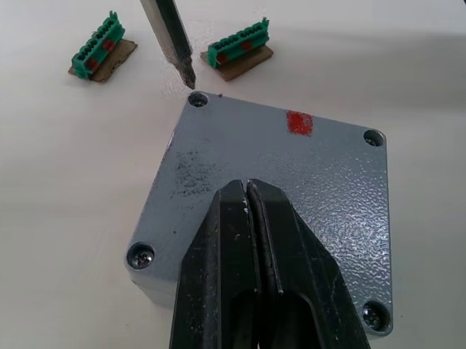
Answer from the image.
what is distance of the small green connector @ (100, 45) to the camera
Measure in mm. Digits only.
192
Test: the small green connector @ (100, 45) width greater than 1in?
Nope
